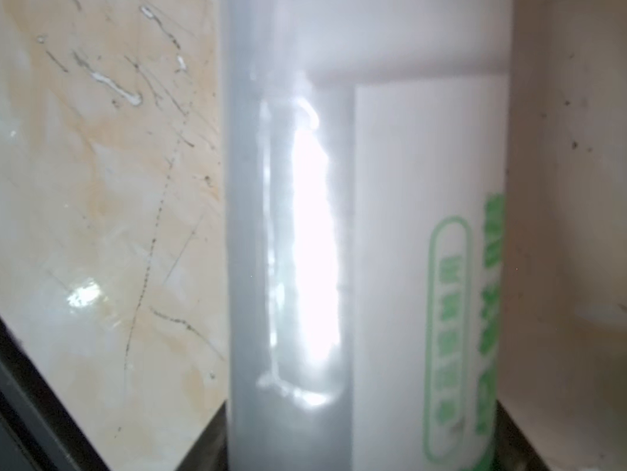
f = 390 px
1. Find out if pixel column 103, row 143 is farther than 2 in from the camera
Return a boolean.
true
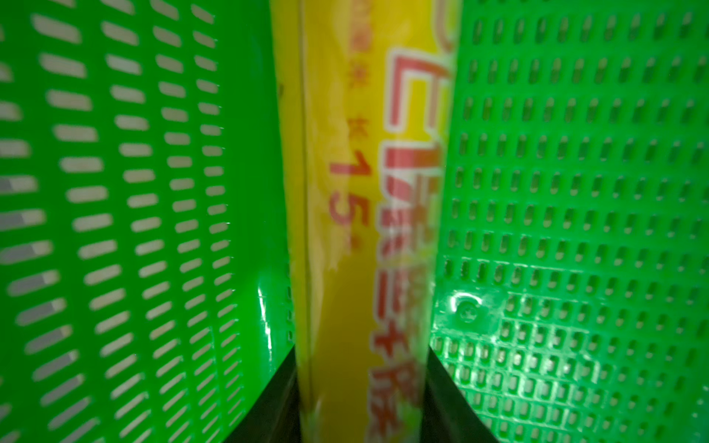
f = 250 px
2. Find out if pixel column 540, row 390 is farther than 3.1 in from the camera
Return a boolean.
true
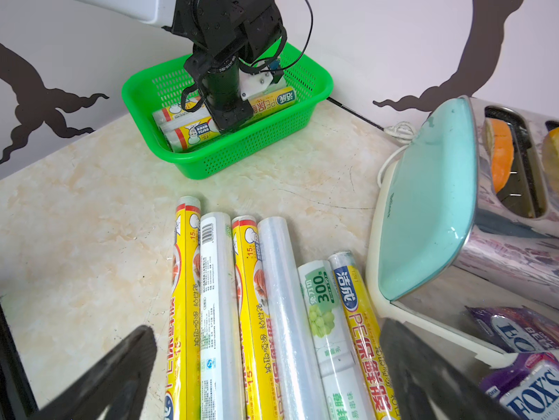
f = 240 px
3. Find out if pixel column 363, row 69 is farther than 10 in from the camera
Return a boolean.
true
